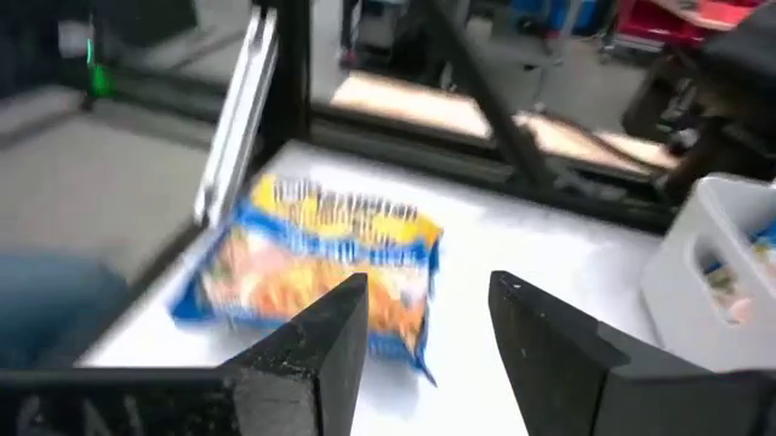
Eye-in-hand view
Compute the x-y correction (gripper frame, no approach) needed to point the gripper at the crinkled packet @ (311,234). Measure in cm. left 5.5, down 3.0
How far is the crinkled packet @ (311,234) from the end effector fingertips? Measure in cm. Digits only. 12.5
